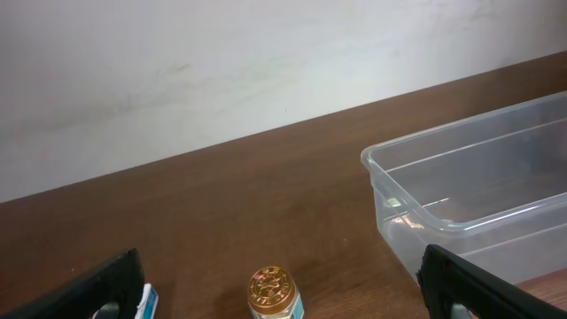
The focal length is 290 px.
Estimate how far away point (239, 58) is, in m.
0.56
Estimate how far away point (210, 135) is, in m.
0.61
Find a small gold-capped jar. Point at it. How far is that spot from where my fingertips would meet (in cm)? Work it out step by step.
Where the fingertips would meet: at (282, 261), depth: about 9.5 cm
Small gold-capped jar: at (275, 293), depth: about 22.0 cm
Ahead = object depth - fingertip depth = 22.0 - 9.5 = 12.5 cm
Right of the fingertips: about -0.6 cm
Down from the fingertips: about 6.9 cm
Straight-line distance = sqrt(ahead^2 + right^2 + down^2) = sqrt(12.5^2 + (-0.6)^2 + 6.9^2) = 14.3 cm
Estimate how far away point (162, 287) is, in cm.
31.3
